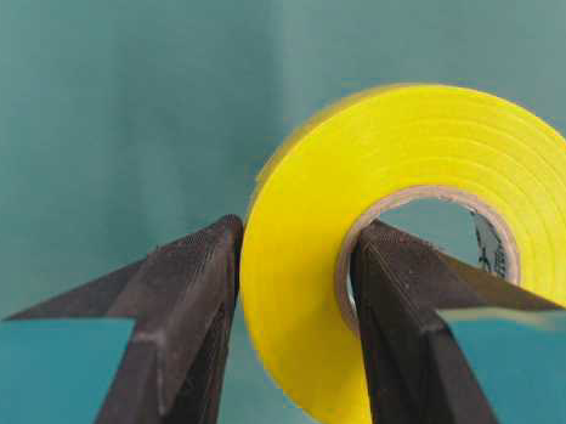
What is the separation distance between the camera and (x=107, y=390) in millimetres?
79

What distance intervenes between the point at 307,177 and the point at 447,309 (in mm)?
46

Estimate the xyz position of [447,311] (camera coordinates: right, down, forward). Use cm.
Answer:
(2.0, 1.2, 9.4)

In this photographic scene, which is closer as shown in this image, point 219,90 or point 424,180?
point 424,180

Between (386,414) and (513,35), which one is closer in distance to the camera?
(386,414)

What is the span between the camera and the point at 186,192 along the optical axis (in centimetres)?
22.8

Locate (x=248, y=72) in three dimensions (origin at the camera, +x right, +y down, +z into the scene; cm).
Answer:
(-1.0, -4.2, 23.0)

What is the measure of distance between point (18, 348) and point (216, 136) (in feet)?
0.491

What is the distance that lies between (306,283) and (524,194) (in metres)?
0.042

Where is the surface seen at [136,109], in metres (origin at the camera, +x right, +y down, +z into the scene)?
(-0.043, -0.030, 0.225)

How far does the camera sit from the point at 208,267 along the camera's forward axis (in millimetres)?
122

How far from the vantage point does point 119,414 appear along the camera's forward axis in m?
0.076

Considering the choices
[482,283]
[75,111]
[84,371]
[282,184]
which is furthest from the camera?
[75,111]

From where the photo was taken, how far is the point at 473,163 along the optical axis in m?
0.136

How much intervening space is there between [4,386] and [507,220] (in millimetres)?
92

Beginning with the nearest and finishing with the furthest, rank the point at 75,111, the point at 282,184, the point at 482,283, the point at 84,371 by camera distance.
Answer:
the point at 84,371 < the point at 482,283 < the point at 282,184 < the point at 75,111

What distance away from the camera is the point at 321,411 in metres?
0.144

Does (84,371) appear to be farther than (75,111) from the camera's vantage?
No

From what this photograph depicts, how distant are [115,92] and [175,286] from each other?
126 millimetres

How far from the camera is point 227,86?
0.229 metres

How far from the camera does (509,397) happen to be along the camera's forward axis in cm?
7.7

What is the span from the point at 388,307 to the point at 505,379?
0.031 metres

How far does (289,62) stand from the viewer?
23.1 cm
